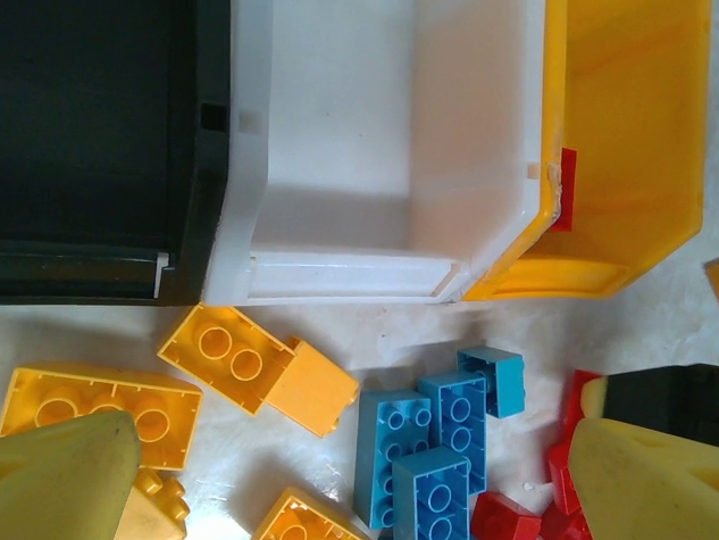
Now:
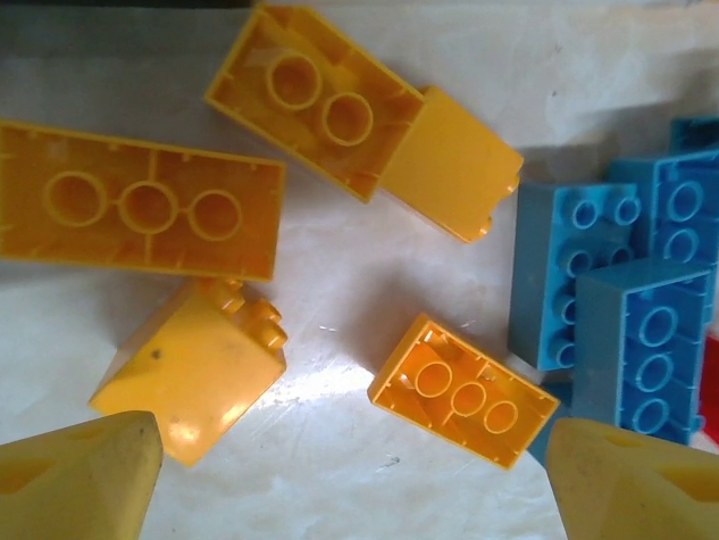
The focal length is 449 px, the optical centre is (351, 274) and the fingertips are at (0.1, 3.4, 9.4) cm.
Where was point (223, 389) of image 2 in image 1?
out of view
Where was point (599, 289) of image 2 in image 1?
[402, 472]
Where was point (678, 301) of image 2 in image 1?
[452, 480]
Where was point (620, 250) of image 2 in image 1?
[421, 442]
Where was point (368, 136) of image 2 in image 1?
[258, 375]
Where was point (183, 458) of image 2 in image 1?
out of view
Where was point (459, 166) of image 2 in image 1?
[316, 389]
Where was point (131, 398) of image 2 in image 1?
out of view
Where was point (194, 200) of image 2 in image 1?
[139, 415]
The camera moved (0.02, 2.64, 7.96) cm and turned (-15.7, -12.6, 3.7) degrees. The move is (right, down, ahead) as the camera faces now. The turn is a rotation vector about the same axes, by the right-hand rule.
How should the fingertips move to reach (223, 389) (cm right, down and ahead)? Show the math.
Match in image 1: out of view, so can't triangulate
Depth by eye ≈ 11.4 cm
Right of the camera = (x − centre x) × depth ÷ focal length = (223 − 351) × 11.4 ÷ 449 = -3.2 cm
Down from the camera = (y − centre y) × depth ÷ focal length = (389 − 274) × 11.4 ÷ 449 = 2.9 cm
Offset = (right, down, depth) − fingertips = (-3.2, 2.9, 11.4) − (0.1, 3.4, 9.4) = (-3.3, -0.5, 2.0) cm
Between the fingers? no
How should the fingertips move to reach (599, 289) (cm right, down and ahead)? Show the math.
Match in image 1: (402, 472)
Lens distortion: small
Without the rotation = (402, 472) rotated by (15.7, 12.6, -3.7) degrees = (507, 337)
Shift in x = 507 − 599 = -92 px
Pixels from centre = 507 − 351 = 156 px
Depth = (focal length × move right − pixels from centre × move ahead) ÷ shift = (449 × 0.02 − 156 × 7.96) ÷ (-92) = (8.98 − 1241.76) ÷ (-92) = -1232.78 ÷ (-92) = 13.4 cm
Right of the camera = (x − centre x) × depth ÷ focal length = (599 − 351) × 13.4 ÷ 449 = 7.4 cm
Down from the camera = (y − centre y) × depth ÷ focal length = (289 − 274) × 13.4 ÷ 449 = 0.4 cm
Offset = (right, down, depth) − fingertips = (7.4, 0.4, 13.4) − (0.1, 3.4, 9.4) = (7.3, -3.0, 4.0) cm
Between the fingers? no
